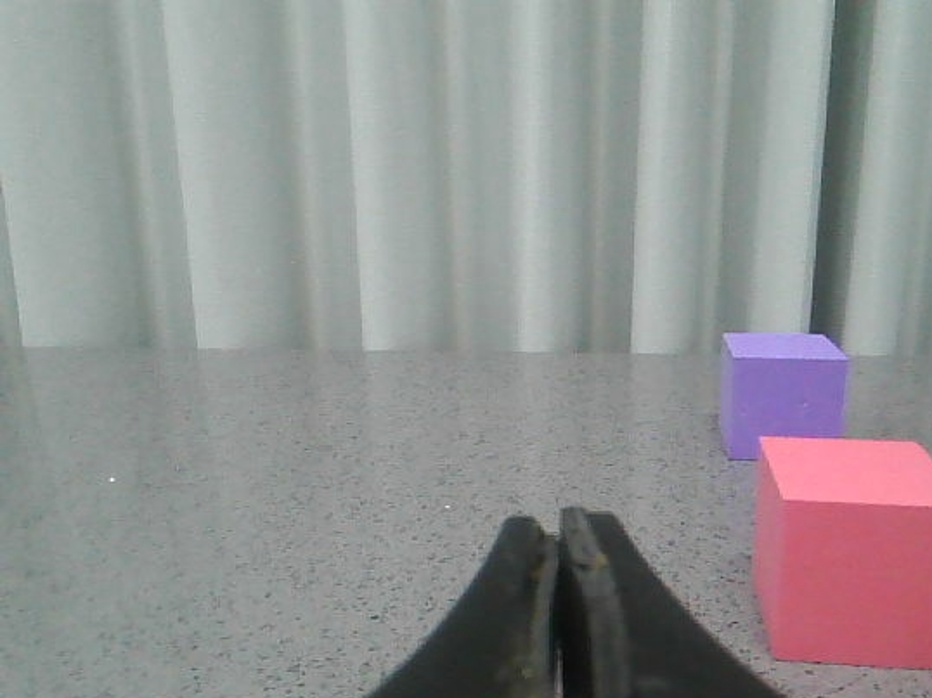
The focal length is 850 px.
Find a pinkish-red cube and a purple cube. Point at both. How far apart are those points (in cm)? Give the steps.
Pinkish-red cube: pixel (863, 523), depth ≈ 28.0 cm
Purple cube: pixel (783, 380), depth ≈ 46.7 cm
Offset across the image ≈ 5.2 cm
Depth offset = 46.7 - 28.0 = 18.7 cm
Distance = sqrt(offset across the image^2 + depth offset^2) = sqrt(5.2^2 + 18.7^2) = 19.4 cm
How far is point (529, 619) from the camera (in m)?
0.090
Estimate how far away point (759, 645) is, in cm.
30.7
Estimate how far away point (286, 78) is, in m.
0.718
